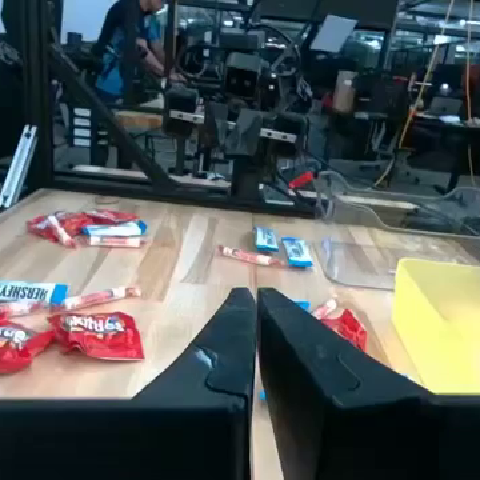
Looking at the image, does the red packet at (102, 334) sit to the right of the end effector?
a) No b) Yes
a
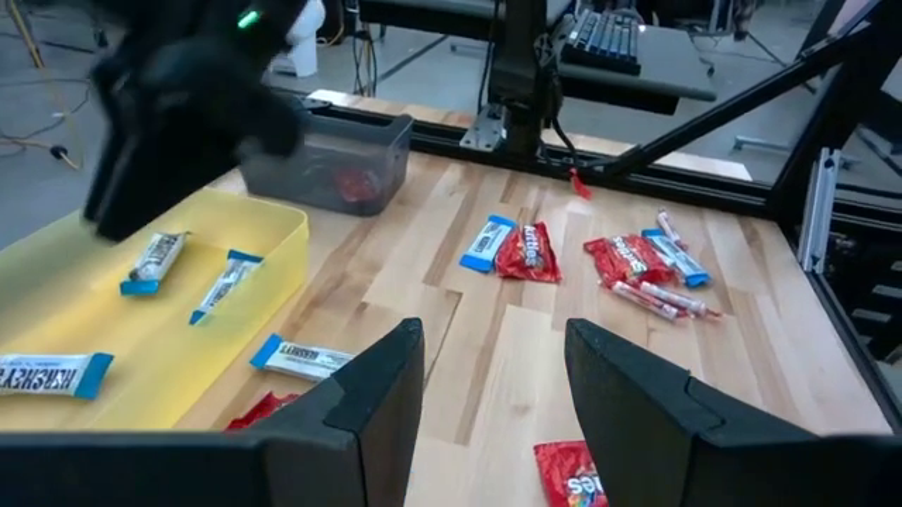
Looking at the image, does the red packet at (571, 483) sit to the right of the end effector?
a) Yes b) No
a
